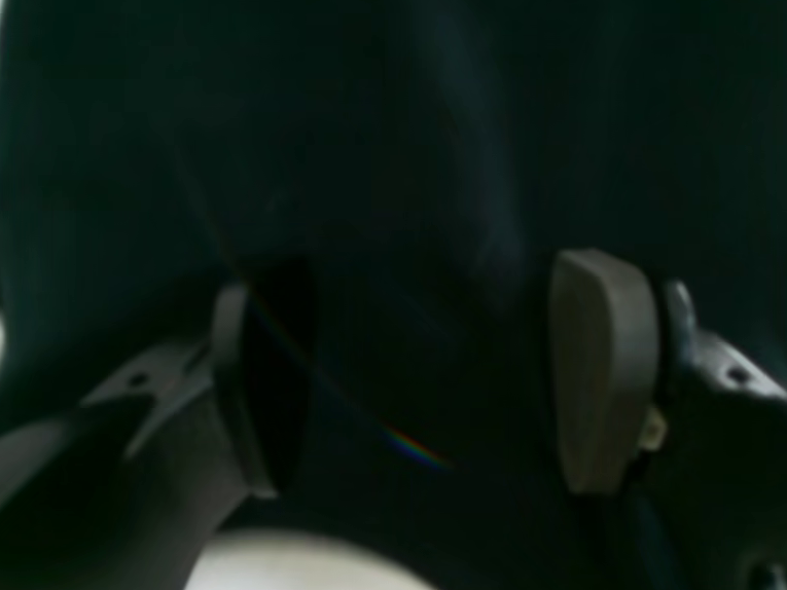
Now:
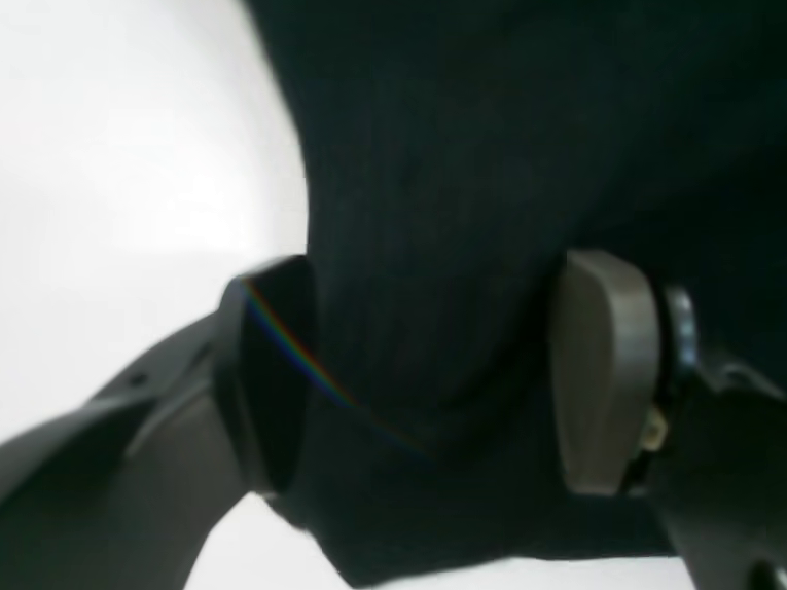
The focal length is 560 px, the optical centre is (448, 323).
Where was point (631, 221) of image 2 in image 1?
[138, 214]
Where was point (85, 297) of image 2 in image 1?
out of view
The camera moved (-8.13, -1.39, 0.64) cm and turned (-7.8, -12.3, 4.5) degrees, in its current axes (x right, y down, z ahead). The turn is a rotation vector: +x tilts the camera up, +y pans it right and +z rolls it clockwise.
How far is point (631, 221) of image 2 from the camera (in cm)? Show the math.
Same point in image 1: (138, 214)
Lens distortion: small
With the camera's turn undone = (138, 214) rotated by (7.8, 12.3, -4.5) degrees = (264, 165)
Parallax in x = 264 − 631 = -367 px
Pixels from centre = 264 − 448 = -184 px
Depth = (focal length × move right − pixels from centre × move ahead) ÷ parallax = (560 × (-8.13) − (-184) × 0.64) ÷ (-367) = (-4552.8 − (-117.76)) ÷ (-367) = -4435.04 ÷ (-367) = 12.1 cm
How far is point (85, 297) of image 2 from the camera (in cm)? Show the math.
Same point in image 1: out of view, so can't triangulate
Depth ≈ 15.8 cm
